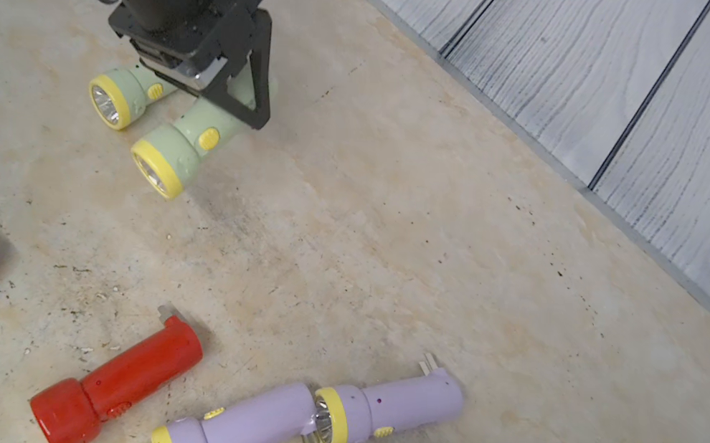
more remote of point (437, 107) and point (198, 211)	Point (437, 107)
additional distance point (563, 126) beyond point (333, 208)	12.9 cm
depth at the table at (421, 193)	51.9 cm
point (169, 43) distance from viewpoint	28.7 cm
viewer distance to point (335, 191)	48.5 cm
